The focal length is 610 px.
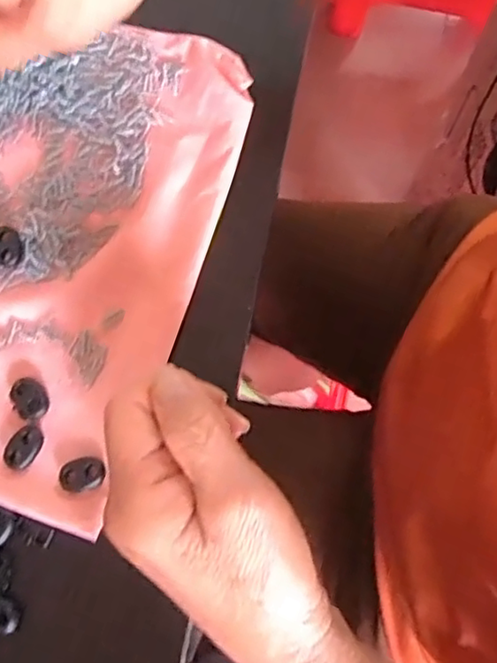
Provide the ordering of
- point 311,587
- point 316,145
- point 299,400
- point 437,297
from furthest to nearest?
1. point 316,145
2. point 299,400
3. point 437,297
4. point 311,587

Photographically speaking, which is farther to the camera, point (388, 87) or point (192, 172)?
point (388, 87)

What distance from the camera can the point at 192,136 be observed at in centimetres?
32.1

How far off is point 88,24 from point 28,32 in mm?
26

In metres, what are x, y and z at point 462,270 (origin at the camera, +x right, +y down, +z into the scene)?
(0.137, -0.041, 0.402)

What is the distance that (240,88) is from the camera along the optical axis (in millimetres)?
321

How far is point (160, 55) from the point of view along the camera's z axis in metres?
0.333

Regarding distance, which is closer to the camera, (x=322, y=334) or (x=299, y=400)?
(x=322, y=334)

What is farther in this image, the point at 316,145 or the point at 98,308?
the point at 316,145

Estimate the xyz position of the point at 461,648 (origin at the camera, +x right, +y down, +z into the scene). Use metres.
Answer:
(0.110, 0.163, 0.347)

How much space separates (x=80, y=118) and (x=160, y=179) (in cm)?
6.0

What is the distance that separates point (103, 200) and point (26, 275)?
57 mm

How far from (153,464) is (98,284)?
11.9 cm

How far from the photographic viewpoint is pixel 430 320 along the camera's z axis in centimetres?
40.3

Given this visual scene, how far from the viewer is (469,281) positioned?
1.281 feet

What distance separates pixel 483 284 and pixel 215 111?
0.195 m

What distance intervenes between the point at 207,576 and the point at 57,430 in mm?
116

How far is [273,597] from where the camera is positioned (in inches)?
8.73

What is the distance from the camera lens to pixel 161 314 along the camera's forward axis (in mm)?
296

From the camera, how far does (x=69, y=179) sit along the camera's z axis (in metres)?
0.322

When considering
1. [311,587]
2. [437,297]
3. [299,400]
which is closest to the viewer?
[311,587]

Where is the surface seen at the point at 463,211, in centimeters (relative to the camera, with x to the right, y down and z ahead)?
(16.7, -9.6, 48.0)

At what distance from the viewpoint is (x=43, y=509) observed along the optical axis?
28.6 cm
